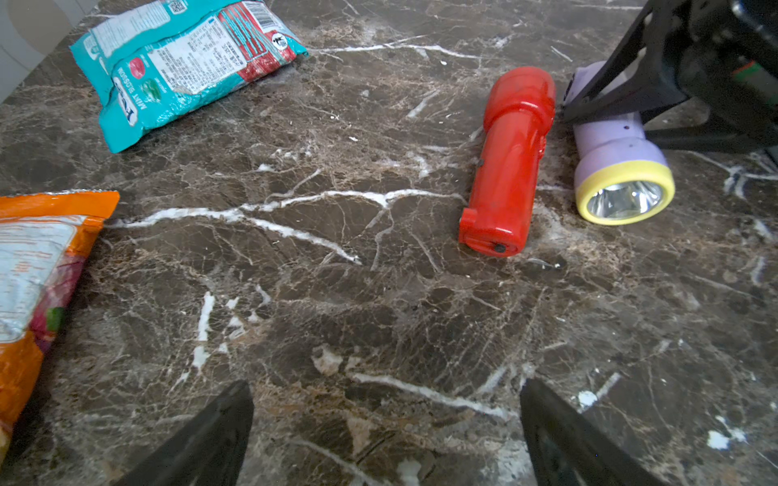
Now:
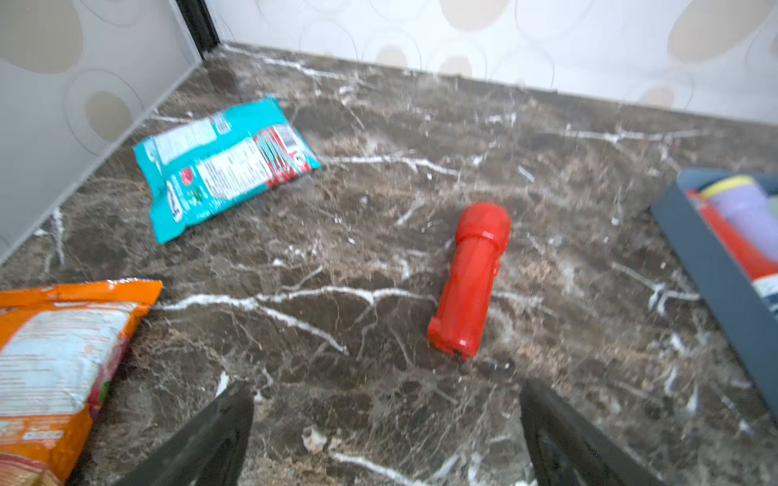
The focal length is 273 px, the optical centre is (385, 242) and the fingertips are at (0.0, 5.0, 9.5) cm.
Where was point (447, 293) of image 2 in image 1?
[480, 179]
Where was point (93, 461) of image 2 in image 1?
[53, 400]
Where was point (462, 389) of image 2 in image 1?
[504, 293]
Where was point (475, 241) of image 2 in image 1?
[512, 115]
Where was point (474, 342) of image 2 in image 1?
[521, 229]
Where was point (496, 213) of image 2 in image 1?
[538, 80]
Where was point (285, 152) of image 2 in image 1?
[260, 33]
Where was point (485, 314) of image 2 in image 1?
[532, 200]
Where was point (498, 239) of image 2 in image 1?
[542, 112]
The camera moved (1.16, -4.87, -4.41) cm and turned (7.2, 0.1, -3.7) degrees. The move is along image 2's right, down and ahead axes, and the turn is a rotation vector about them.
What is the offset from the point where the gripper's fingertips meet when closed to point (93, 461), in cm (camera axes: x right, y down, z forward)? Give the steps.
Match in image 1: (53, 400)
Lens distortion: small
Corrected for the turn = (53, 400) rotated by (-7.2, -0.1, 3.7) degrees = (13, 425)
Parallax in x = 13 − 93 = -80 px
Pixels from centre = 13 − 385 = -372 px
Depth = (focal length × move right − pixels from centre × move ahead) / parallax = (273 × 1.16 − (-372) × (-4.41)) / (-80) = (316.68 − 1640.52) / (-80) = -1323.84 / (-80) = 16.5 cm
Right of the camera ≈ -17.7 cm
Down from the camera ≈ 12.4 cm
Offset = (right, down, depth) − fingertips = (-17.7, 12.4, 16.5) − (0.0, 5.0, 9.5) = (-17.7, 7.4, 7.0) cm
Between the fingers? no
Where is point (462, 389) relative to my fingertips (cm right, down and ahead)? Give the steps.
Match in image 1: (504, 293)
Lens distortion: small, but non-square pixels can throw off triangulation
Depth by eye ≈ 20.4 cm
Right of the camera ≈ 5.7 cm
Down from the camera ≈ 10.3 cm
Offset = (right, down, depth) − fingertips = (5.7, 10.3, 20.4) − (0.0, 5.0, 9.5) = (5.7, 5.3, 10.9) cm
Between the fingers? no
